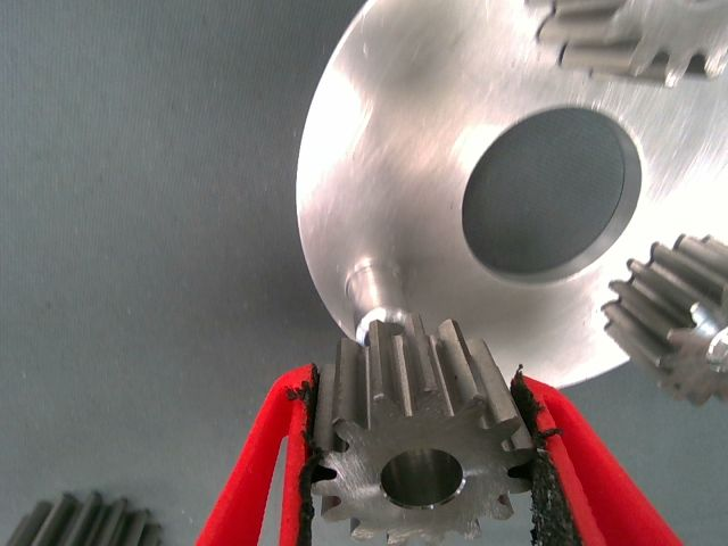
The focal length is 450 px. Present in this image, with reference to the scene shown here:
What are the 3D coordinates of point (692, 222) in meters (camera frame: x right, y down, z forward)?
(0.098, -0.017, 0.134)

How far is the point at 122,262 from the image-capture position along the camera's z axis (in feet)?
0.419

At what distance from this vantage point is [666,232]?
0.135 m

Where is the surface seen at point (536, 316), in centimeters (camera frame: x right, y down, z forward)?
(5.4, 1.2, 14.4)

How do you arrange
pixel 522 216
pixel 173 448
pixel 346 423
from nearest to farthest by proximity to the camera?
pixel 346 423, pixel 522 216, pixel 173 448

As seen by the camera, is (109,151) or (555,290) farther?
(555,290)

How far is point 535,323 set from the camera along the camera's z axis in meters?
0.146

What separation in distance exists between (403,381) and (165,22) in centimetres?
9.8

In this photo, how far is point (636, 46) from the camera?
0.084m

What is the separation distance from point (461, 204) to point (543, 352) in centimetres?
6.3

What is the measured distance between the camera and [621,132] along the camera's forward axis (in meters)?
0.122

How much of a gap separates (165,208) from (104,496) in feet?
0.407

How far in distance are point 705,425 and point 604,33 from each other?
190 mm

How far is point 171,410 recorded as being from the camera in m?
0.155

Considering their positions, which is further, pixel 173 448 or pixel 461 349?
pixel 173 448

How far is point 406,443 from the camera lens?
76mm

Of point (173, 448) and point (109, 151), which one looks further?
point (173, 448)

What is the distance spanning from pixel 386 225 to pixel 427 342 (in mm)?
47

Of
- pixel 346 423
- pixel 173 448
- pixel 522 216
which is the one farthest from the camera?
pixel 173 448

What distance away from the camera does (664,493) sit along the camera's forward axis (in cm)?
21.6

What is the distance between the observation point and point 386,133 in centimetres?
11.2

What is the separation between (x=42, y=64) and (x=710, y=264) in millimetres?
180

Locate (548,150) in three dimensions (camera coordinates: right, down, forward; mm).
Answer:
(50, -36, 126)
